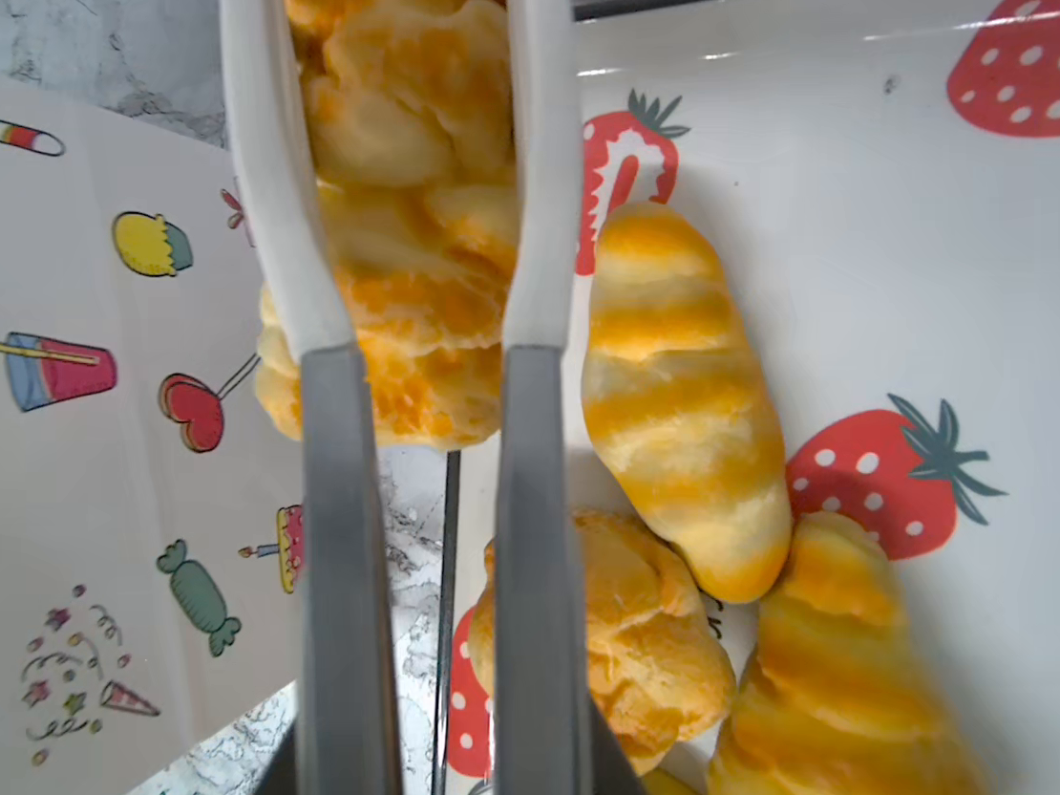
The estimated width of the bread at pixel 685,430 is 0.060 meters.
The distance from the cream strawberry tray at pixel 1034,167 to the bread at pixel 685,430 is 0.128 meters.
The distance from the camera to the bread at pixel 685,430 is 0.208 meters.
By my estimate, the cream strawberry tray is 0.195 meters from the camera.
